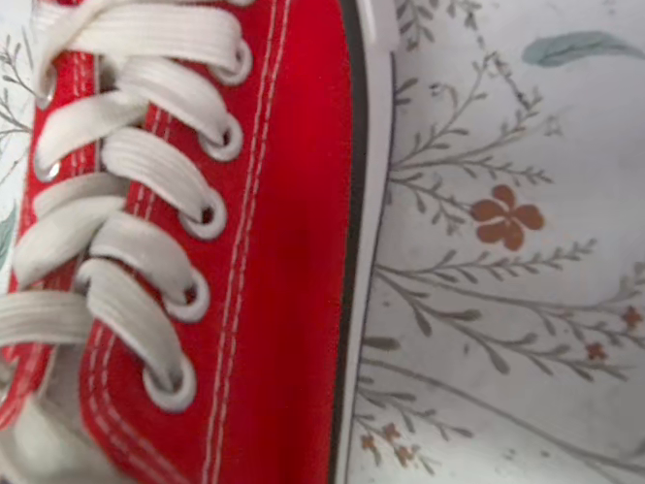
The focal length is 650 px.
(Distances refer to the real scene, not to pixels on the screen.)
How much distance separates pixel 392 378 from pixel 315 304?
1.62 inches

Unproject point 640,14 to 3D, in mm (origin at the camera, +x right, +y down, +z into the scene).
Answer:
(68, -47, 154)

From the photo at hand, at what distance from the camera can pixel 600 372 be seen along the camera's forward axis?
15.6 centimetres

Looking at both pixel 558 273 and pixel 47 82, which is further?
pixel 558 273

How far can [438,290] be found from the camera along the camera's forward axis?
0.165 meters

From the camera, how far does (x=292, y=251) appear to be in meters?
0.132

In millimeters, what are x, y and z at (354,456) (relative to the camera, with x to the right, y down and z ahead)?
(6, 48, 170)

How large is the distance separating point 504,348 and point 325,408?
4.7 cm

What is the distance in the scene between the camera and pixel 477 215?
0.533 feet

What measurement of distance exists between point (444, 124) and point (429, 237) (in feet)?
0.084

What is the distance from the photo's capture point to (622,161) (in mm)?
155

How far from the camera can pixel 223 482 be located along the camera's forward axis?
11.0 cm

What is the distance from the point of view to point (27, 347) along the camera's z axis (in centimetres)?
10.7

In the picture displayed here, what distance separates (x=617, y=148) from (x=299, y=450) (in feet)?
0.303

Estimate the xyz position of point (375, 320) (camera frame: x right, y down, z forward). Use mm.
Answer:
(12, 17, 169)

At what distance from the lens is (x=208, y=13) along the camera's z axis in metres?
0.126

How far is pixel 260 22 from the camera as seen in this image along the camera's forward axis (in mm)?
133

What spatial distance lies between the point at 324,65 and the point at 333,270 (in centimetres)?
4.0

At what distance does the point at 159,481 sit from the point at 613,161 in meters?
0.115
